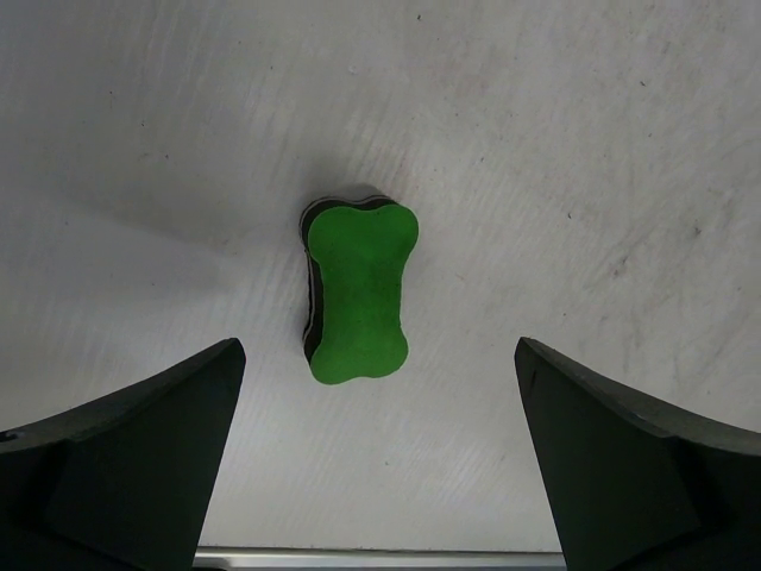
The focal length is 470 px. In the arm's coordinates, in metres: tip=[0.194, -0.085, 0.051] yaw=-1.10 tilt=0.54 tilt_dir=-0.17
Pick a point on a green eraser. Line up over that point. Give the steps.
Green eraser: pixel (360, 292)
Spot straight below the gripper: (355, 311)
Gap right in the image ~ 0.003 m
Gap up in the image ~ 0.008 m
Image right, in the arm's axes = (cos(yaw), sin(yaw)) = (cos(-1.10), sin(-1.10)) = (0.454, -0.891)
Image up, in the arm's axes = (-sin(yaw), cos(yaw)) = (0.891, 0.454)
Move = gap right * image right + gap up * image up = 0.003 * (0.454, -0.891) + 0.008 * (0.891, 0.454) = (0.008, 0.001) m
New position = tip + move = (0.194, -0.085) + (0.008, 0.001) = (0.202, -0.084) m
Length of the move = sqrt(0.008**2 + 0.001**2) = 0.008 m
Lined up before moving (within 0.02 m)? 0.008 < 0.02, so yes
